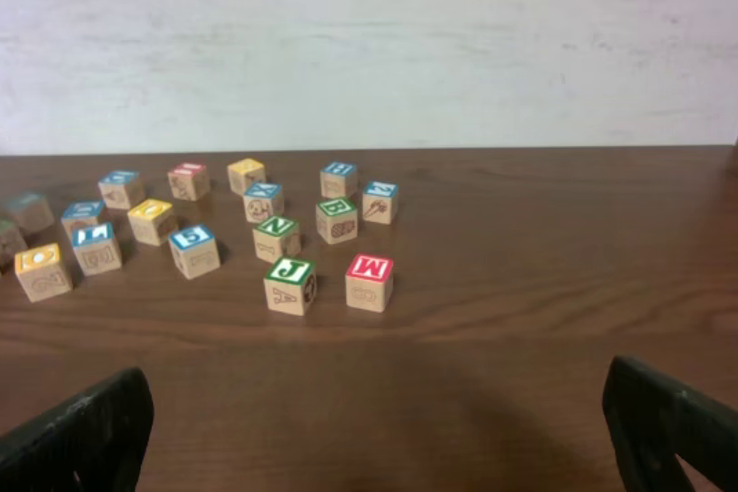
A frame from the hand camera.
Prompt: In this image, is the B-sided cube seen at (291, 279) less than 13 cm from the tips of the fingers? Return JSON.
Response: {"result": false}

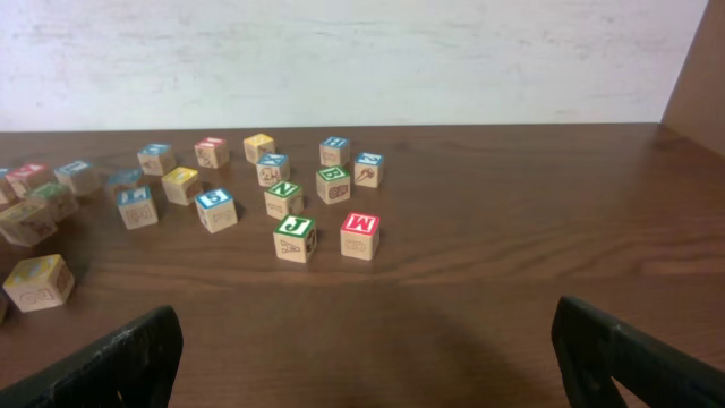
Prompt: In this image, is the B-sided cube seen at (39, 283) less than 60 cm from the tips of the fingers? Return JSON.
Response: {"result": true}

